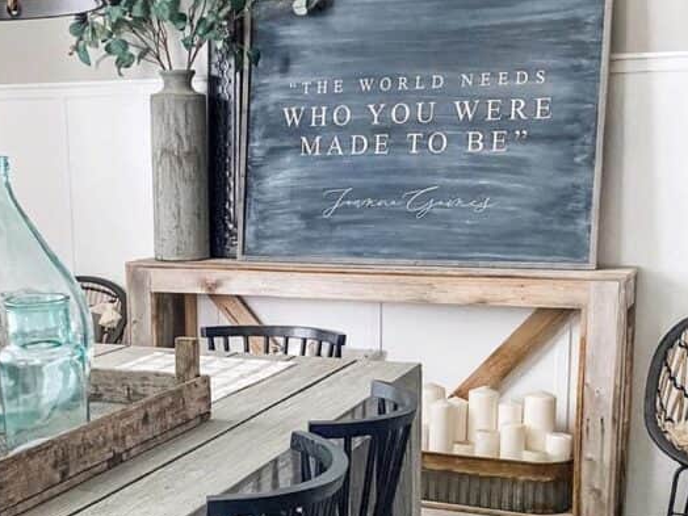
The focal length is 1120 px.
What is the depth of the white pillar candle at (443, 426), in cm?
358.0
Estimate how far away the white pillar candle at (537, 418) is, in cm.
353.1
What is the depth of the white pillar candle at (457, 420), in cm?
362.1
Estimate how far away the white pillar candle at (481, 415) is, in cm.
356.4
